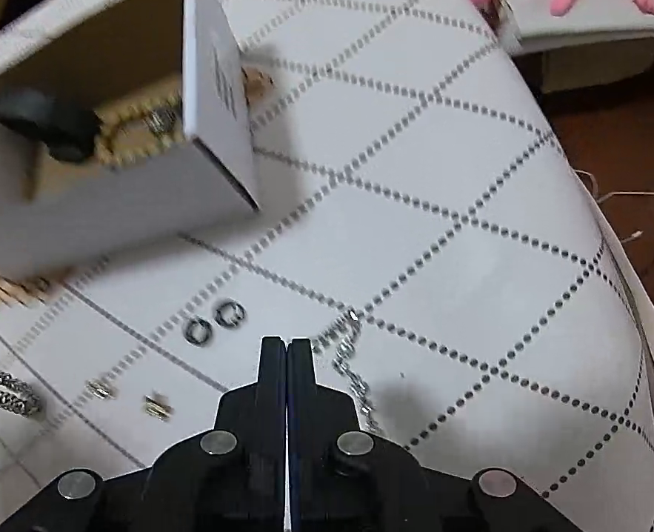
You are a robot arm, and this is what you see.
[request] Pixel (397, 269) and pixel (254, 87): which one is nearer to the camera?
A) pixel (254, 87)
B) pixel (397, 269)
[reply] B
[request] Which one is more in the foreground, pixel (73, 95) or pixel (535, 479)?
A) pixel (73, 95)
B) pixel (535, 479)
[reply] B
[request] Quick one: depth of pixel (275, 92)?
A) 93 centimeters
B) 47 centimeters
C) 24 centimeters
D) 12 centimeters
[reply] C
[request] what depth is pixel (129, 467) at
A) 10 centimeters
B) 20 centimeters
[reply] B
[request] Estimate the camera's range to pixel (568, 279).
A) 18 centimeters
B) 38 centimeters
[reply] A
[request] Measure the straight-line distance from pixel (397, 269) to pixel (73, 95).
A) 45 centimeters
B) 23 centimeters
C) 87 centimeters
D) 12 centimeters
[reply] B
